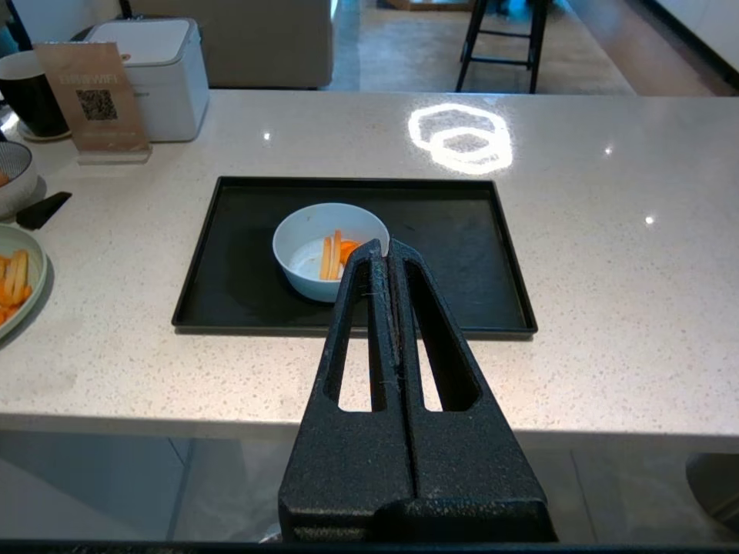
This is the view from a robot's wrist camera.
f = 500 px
Q: Is the distance from the camera to the point at <600, 232> greater than the distance to the point at <172, 449>?
A: no
Q: Which is closer to the camera if you compare the point at <125, 68> and the point at <655, 102>?
A: point at <125, 68>
Q: Quick one: depth of the point at <135, 327>? Report lengths in centimetres.
A: 49.4
Q: What's farther from the viewpoint: the point at <342, 133> or the point at <167, 520>?
A: point at <167, 520>
Q: distance the point at <342, 133> and the point at <600, 232>
Report lengths in centimetres.
A: 38.3
